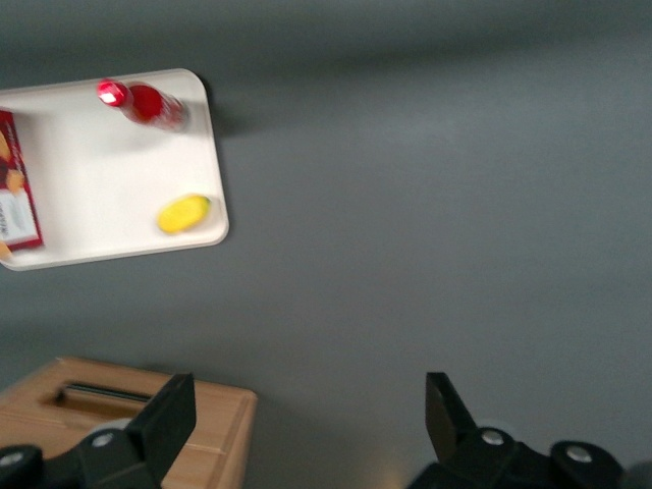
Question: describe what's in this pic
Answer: A white tray holding a red-capped bottle, a yellow lemon-like item and a red box sits on a gray surface, with a wooden box with a black handle and black gripper fingers at the bottom.

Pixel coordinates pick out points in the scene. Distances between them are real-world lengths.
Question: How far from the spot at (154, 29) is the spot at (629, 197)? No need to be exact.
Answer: roughly 0.80 m

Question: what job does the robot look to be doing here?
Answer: probably picking or sorting tabletop items

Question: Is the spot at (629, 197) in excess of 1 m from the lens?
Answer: no

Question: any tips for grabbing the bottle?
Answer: grip gently around its body

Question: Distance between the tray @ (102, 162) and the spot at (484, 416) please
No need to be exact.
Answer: roughly 0.77 m

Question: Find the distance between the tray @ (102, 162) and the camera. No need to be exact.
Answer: roughly 0.60 m

